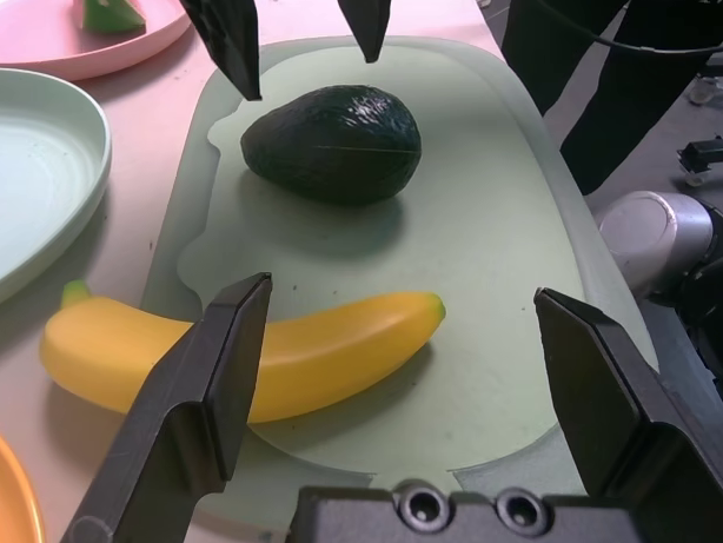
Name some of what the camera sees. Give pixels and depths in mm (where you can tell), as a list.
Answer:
- banana [306, 363]: 153 mm
- pink plate [60, 48]
- watermelon wedge [107, 8]: 336 mm

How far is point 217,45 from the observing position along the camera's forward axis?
17.9 cm

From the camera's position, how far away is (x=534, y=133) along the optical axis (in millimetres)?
281

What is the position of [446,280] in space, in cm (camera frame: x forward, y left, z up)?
(21.0, -3.9, -0.4)

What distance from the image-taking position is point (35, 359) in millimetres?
185

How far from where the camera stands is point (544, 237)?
0.742ft

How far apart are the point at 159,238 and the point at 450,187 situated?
0.494 ft

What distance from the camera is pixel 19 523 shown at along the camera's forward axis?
0.453 ft

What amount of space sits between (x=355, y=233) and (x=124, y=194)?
0.125m

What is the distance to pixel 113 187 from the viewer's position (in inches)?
9.78

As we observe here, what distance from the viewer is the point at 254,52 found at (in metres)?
0.179

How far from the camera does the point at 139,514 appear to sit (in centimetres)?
6.5

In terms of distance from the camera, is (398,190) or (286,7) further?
(286,7)

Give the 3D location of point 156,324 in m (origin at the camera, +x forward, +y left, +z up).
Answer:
(0.160, 0.071, -0.018)

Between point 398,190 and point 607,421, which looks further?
point 398,190

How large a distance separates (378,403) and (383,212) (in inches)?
4.03

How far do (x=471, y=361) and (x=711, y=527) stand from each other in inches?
4.63

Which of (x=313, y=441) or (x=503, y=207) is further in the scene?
(x=503, y=207)
